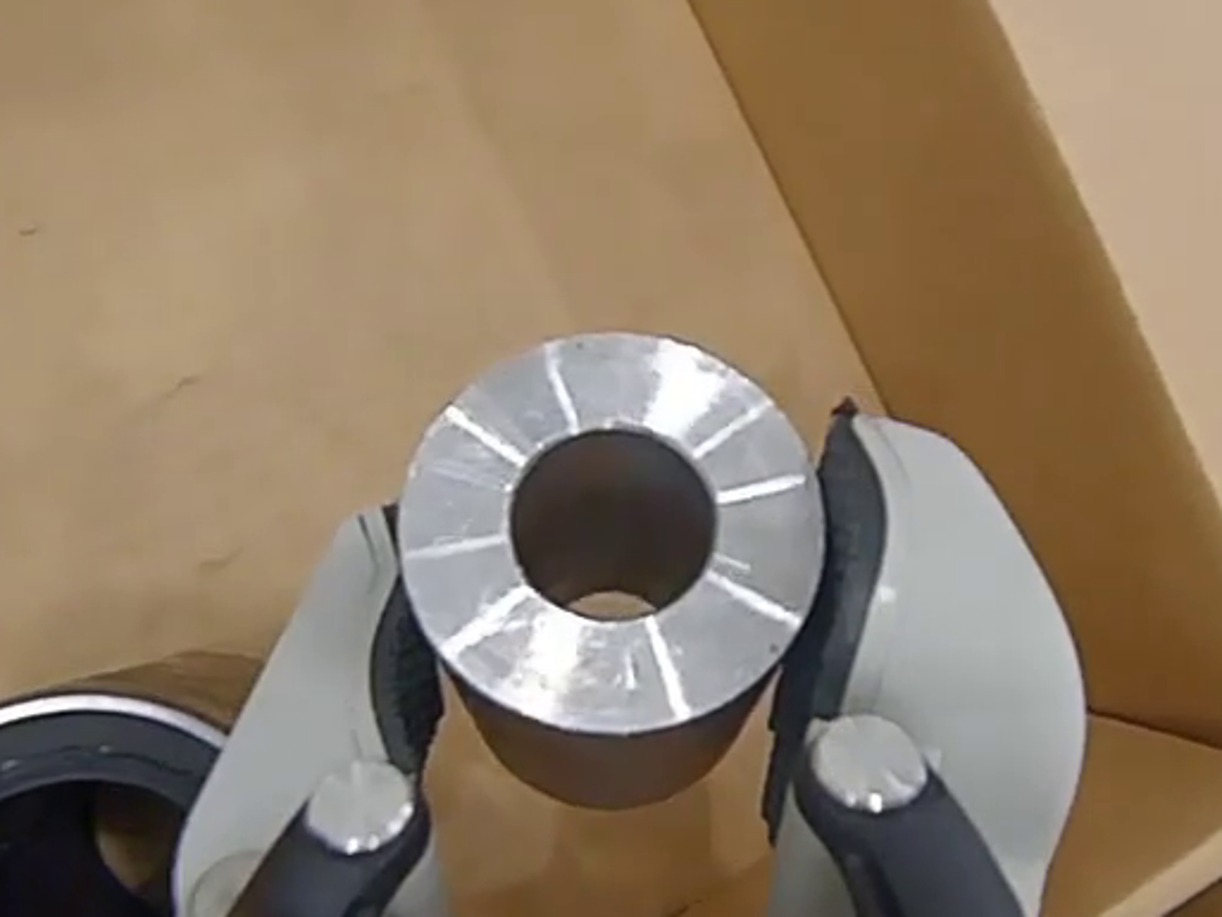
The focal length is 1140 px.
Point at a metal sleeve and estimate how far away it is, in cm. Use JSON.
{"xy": [596, 718], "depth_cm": 10.1}
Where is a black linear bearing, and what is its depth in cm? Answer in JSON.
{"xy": [3, 891], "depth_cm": 12.2}
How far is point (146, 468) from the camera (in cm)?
18.2
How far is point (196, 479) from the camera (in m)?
0.18
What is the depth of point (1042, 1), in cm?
14.4
